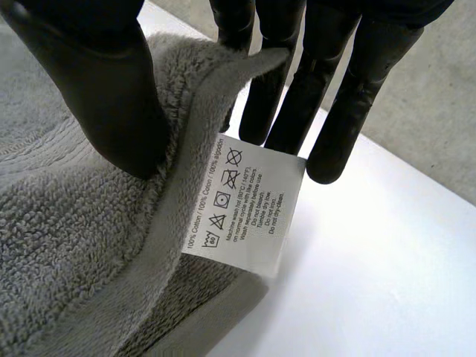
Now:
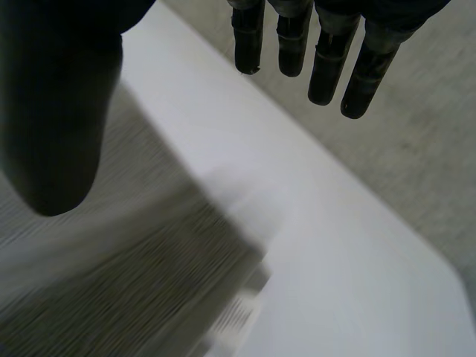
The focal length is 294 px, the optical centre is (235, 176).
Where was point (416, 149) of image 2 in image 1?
out of view
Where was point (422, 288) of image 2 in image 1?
out of view
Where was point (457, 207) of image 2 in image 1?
out of view
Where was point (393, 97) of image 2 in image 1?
[458, 76]
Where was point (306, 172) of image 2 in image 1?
[369, 176]
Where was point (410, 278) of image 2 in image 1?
out of view
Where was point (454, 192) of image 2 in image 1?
out of view
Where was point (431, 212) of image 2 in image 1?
out of view
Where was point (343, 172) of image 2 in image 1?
[408, 170]
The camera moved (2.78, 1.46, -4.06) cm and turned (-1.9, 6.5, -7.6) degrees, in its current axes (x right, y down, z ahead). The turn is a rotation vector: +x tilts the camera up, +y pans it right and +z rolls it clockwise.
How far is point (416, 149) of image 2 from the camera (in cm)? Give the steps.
In image 1: out of view, so can't triangulate
Depth by eye ≈ 52.6 cm
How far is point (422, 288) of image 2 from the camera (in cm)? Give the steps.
In image 1: out of view, so can't triangulate
Depth by eye ≈ 44.3 cm
